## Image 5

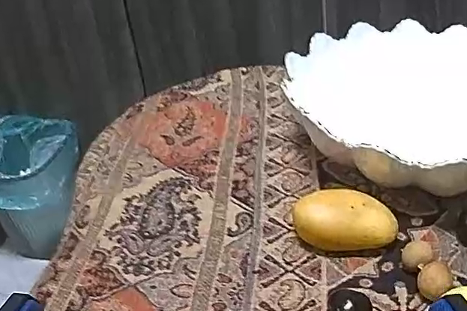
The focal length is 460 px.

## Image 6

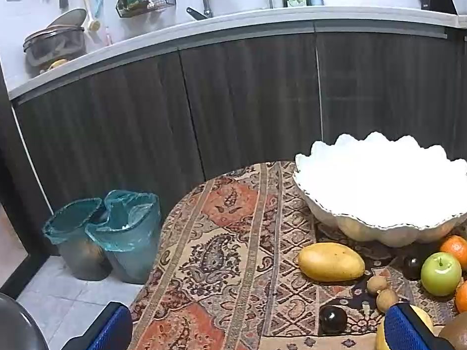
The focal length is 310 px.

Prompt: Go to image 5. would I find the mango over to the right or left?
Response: Right

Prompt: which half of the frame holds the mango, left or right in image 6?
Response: Right

